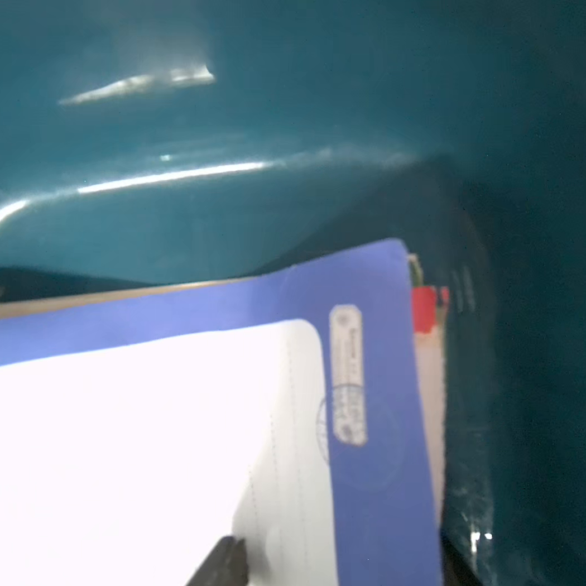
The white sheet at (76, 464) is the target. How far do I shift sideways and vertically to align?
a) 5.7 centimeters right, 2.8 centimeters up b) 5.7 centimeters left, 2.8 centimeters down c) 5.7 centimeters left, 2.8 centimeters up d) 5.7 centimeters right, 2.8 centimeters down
c
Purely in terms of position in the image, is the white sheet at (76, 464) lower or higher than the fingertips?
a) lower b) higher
b
